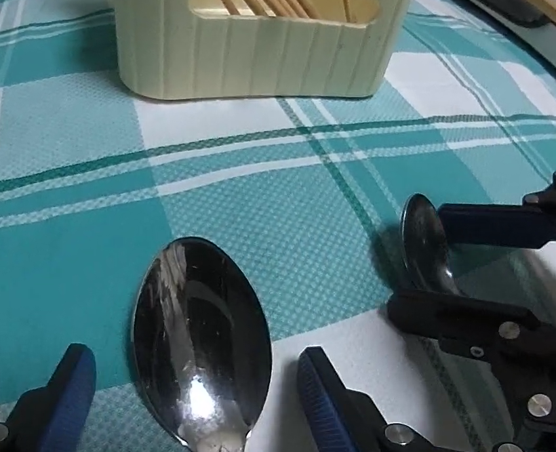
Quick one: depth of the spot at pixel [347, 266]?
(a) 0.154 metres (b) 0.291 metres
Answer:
a
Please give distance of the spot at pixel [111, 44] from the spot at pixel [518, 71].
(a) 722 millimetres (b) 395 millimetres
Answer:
b
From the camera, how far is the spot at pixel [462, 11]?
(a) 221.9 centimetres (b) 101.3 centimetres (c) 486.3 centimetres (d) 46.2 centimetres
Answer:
d
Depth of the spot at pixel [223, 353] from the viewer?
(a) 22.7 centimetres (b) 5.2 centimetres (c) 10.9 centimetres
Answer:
c
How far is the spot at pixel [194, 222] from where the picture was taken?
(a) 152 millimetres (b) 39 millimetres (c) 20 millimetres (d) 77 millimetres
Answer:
a
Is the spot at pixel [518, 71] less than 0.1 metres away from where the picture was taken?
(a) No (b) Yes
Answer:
a
